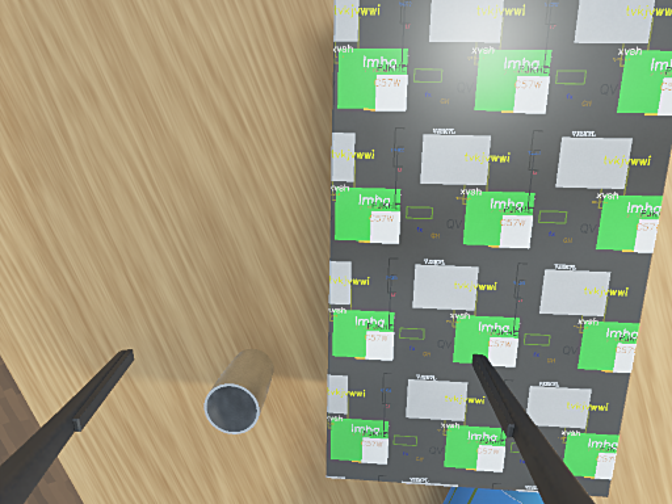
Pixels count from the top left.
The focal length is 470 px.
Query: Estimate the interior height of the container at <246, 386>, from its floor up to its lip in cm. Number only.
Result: 4.7
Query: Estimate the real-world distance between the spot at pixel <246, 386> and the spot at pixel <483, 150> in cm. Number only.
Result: 17.4
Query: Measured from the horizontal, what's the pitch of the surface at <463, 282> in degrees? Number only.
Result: 0
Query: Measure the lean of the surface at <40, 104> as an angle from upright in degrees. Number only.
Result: 90
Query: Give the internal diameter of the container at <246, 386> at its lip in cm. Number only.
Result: 2.8
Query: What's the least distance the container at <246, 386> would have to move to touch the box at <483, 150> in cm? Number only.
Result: 4.1
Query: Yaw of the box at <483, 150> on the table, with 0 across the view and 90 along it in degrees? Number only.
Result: 89
